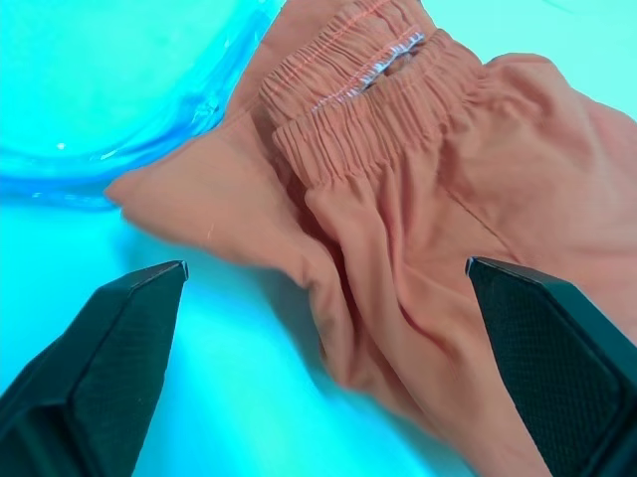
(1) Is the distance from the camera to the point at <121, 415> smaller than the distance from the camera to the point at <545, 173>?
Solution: Yes.
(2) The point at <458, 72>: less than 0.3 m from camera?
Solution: Yes.
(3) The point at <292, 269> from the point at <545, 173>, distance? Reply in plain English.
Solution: The point at <292, 269> and the point at <545, 173> sit about 0.106 m from each other.
